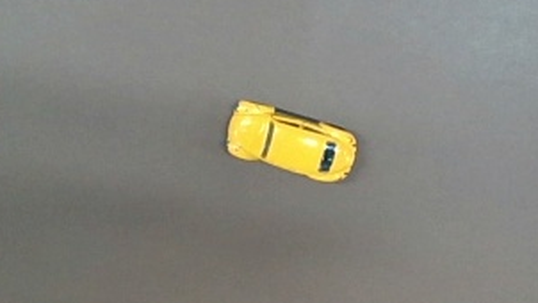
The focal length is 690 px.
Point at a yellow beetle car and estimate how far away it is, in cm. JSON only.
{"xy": [307, 147], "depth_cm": 54.0}
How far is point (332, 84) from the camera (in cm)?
57.2
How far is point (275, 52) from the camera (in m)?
0.570
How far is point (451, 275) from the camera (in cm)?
59.6
